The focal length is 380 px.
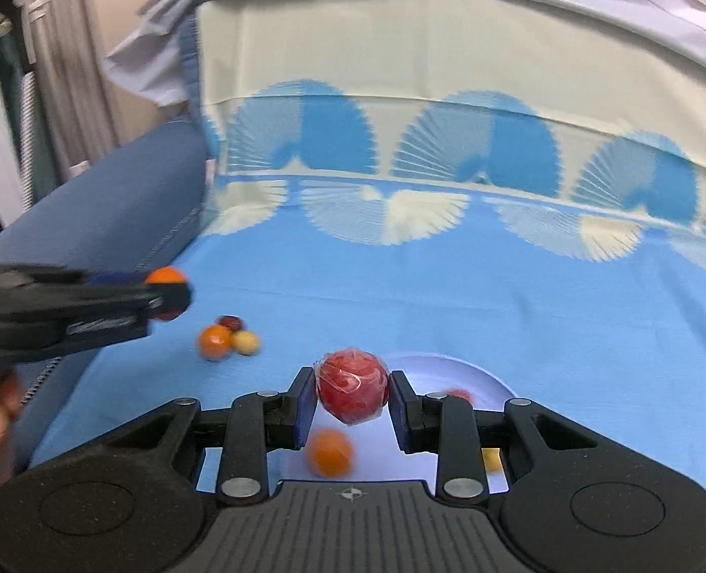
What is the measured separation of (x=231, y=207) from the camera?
652 millimetres

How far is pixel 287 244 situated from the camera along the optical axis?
549mm

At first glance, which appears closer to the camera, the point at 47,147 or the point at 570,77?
the point at 570,77

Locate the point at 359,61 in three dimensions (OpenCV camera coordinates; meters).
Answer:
(0.010, -0.355, 0.519)

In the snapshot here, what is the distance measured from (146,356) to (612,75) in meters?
0.778

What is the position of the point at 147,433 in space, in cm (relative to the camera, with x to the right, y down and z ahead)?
(-4.8, 3.4, 7.4)

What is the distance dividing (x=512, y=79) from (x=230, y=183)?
0.510 m

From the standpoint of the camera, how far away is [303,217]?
60.0 cm

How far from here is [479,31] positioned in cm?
45.5

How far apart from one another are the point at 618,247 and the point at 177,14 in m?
0.856

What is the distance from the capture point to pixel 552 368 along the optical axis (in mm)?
332

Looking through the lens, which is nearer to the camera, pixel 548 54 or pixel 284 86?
pixel 548 54

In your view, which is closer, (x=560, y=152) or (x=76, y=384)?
(x=76, y=384)

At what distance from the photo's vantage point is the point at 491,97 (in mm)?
501

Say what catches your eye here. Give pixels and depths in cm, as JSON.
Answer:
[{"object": "red wrapped fruit", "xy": [351, 392], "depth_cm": 13.3}, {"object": "orange fruit", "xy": [329, 450], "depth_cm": 26.0}, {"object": "dark red fruit", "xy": [230, 323], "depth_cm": 40.1}, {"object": "pale plate", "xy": [487, 380], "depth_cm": 30.9}]

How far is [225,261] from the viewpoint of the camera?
529 mm

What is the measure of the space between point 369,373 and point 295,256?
1.316 feet

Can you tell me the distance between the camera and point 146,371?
374 mm
